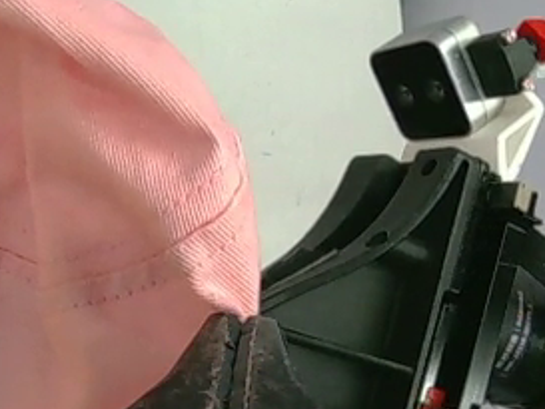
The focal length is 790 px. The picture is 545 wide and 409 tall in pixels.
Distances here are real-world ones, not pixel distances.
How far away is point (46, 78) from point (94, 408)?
0.078 m

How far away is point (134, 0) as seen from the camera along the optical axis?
61.4 centimetres

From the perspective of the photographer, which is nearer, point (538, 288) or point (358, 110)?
point (538, 288)

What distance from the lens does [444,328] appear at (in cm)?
26.1

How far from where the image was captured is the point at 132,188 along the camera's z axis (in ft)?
0.561

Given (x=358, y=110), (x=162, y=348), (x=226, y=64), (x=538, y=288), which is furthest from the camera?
(x=358, y=110)

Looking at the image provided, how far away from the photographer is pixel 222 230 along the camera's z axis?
16.7 cm

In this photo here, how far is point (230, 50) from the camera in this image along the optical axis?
68.7 centimetres

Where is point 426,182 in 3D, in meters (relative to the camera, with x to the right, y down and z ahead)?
(0.052, -0.007, 0.268)

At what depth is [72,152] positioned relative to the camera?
17.8 cm

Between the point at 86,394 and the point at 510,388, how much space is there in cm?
17.2

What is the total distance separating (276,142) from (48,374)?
1.749ft

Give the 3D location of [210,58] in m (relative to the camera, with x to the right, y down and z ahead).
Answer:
(-0.052, -0.122, 0.666)

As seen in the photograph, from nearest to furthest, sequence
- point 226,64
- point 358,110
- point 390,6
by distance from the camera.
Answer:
point 226,64 → point 358,110 → point 390,6

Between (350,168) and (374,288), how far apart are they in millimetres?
63

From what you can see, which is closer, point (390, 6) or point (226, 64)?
point (226, 64)

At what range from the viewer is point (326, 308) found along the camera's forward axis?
256mm

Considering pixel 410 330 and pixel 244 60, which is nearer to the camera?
pixel 410 330

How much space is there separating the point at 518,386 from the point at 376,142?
1.835 ft

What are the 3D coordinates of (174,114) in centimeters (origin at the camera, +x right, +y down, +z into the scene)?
(-2.1, -1.9, 17.0)

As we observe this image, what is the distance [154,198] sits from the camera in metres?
0.168

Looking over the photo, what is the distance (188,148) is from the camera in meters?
0.170

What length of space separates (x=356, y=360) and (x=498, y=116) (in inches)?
4.47
